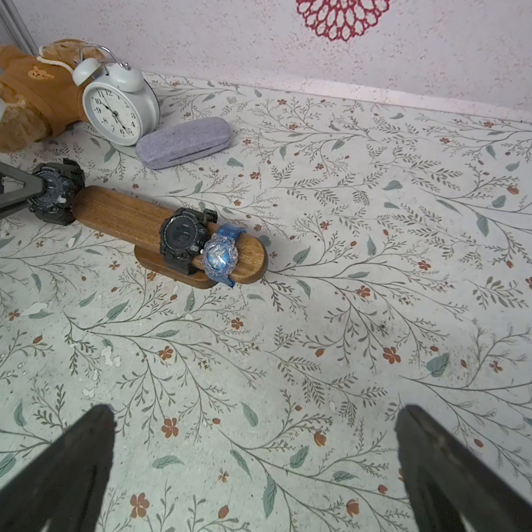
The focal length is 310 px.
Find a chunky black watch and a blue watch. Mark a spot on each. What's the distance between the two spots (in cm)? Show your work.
Chunky black watch: pixel (184, 229), depth ≈ 34.0 cm
Blue watch: pixel (221, 254), depth ≈ 32.4 cm
Difference in the image plane ≈ 4.9 cm
Depth difference = 34.0 − 32.4 = 1.6 cm
Total distance = √(difference in the image plane² + depth difference²) = √(4.9² + 1.6²) = 5.2 cm
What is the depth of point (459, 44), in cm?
53.3
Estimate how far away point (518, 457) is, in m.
0.299
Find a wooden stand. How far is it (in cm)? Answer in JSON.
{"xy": [109, 211], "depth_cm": 38.4}
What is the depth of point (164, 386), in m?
0.350
